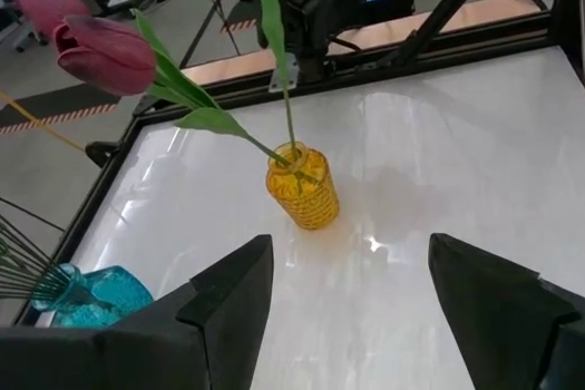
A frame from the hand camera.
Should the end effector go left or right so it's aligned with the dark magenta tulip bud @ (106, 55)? Left.
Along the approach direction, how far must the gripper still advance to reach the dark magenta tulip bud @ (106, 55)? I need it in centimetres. 8.8 centimetres.
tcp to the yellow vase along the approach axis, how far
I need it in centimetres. 26.5 centimetres.
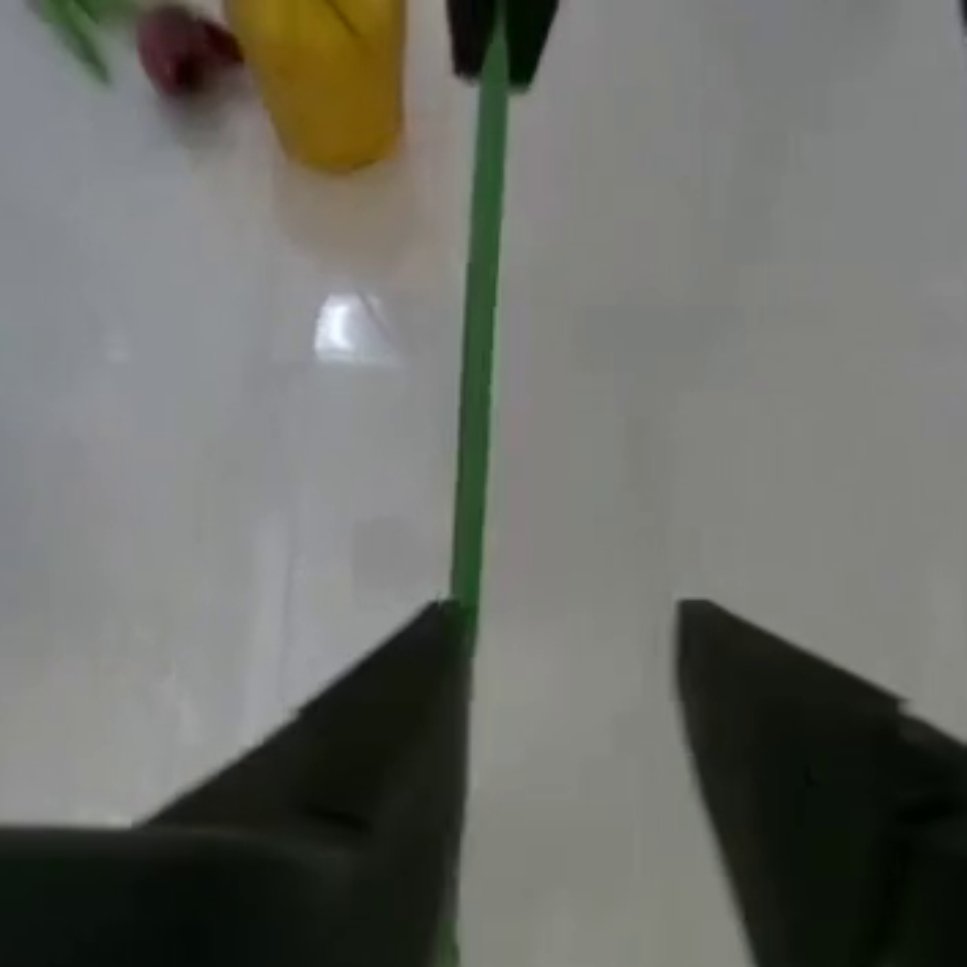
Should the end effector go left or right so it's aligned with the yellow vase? Left.
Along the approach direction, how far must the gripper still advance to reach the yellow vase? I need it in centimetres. 29.3 centimetres.
